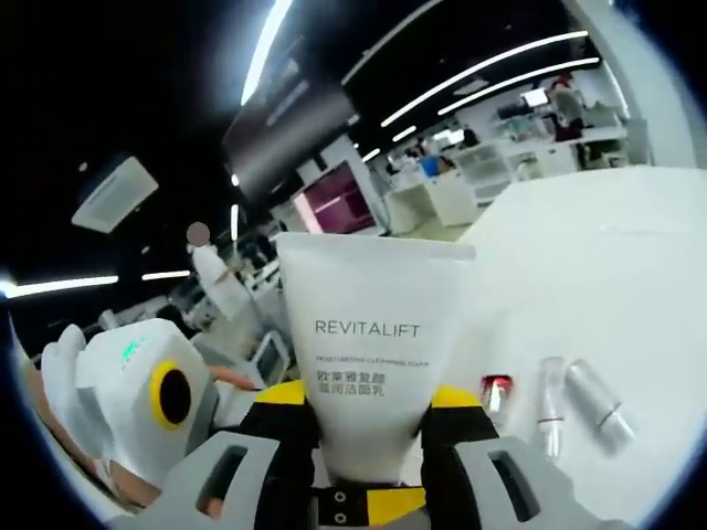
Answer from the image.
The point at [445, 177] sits 2.432 meters from the camera.
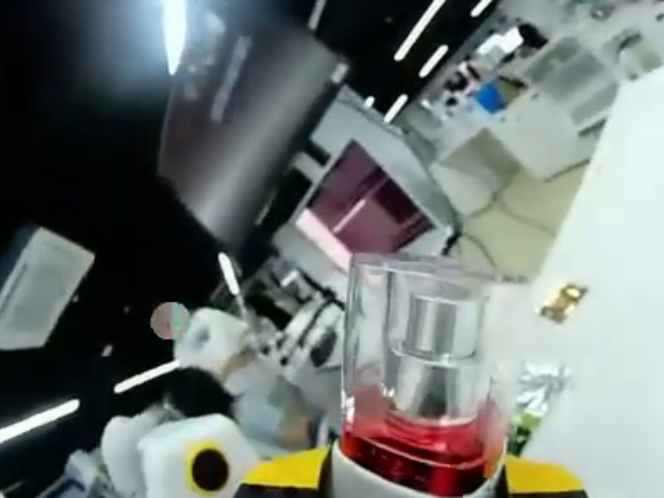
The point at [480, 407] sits 0.066 meters from the camera.
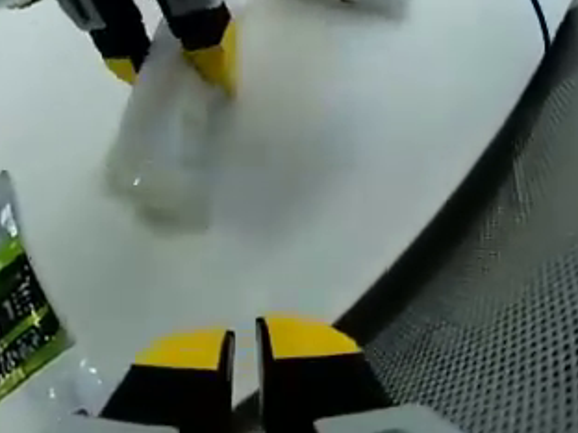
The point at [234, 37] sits 0.193 meters from the camera.
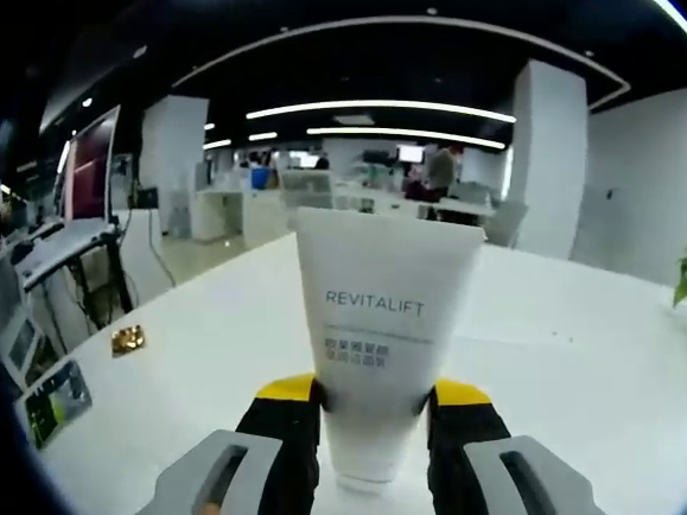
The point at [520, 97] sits 1.904 meters from the camera.
